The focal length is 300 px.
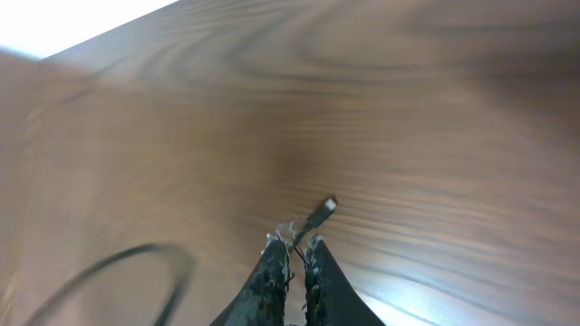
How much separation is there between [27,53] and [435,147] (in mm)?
953

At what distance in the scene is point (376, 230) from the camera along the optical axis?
8.99 inches

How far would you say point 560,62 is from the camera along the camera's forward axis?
0.175 meters

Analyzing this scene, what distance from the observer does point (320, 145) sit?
264mm

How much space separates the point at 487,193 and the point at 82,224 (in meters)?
0.616

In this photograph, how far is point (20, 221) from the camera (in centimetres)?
73.5

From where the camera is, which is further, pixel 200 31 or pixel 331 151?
pixel 200 31

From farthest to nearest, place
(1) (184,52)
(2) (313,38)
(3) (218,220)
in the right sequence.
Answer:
(1) (184,52)
(3) (218,220)
(2) (313,38)

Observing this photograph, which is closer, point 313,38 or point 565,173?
point 565,173

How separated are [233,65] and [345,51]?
0.462 feet

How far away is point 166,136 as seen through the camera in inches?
15.94

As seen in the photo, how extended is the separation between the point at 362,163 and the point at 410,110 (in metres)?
0.055

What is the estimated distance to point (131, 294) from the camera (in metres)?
0.419

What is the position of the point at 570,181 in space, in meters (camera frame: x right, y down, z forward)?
(0.163, 0.012, 0.167)

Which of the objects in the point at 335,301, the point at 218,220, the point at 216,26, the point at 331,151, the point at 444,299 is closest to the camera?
the point at 335,301

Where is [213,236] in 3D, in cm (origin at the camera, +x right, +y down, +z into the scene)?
(-8.4, 8.5, 33.3)

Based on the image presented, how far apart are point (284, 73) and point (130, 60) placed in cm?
33.2

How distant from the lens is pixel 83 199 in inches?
21.25

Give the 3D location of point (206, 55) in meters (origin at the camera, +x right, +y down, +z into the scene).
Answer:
(-0.102, -0.134, 0.370)

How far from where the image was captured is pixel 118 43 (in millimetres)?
517

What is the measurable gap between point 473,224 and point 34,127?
956mm

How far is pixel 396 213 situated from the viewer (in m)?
0.221

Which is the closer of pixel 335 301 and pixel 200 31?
pixel 335 301
